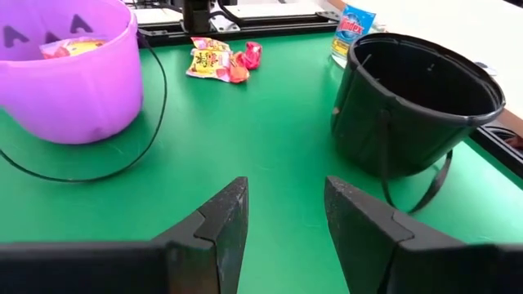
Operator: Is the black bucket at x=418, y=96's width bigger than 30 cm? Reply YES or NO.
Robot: NO.
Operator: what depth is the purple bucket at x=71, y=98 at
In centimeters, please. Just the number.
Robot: 26.9
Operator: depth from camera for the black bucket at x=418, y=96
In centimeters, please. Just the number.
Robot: 39.8
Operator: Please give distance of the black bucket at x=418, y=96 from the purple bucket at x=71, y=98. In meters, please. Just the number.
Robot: 0.452
